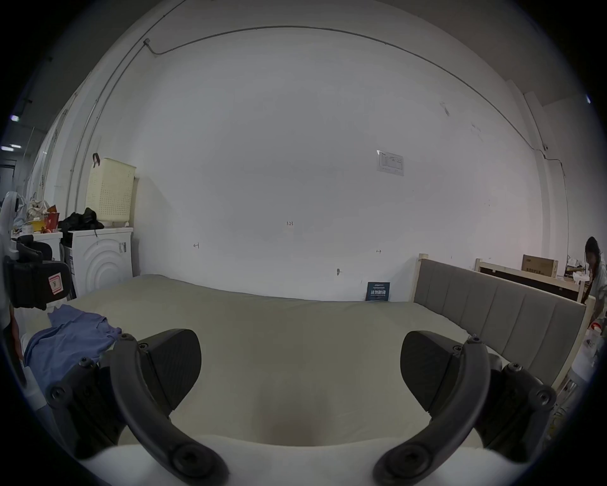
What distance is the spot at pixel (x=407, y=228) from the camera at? Roughly 1137 millimeters
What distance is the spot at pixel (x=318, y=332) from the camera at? Roughly 702 millimeters
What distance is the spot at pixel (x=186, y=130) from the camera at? Roughly 1016 millimeters
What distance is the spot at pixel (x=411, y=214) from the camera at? Roughly 1132 millimeters
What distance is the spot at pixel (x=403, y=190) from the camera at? Roughly 1118 millimeters
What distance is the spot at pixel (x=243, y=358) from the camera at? Roughly 477 millimeters
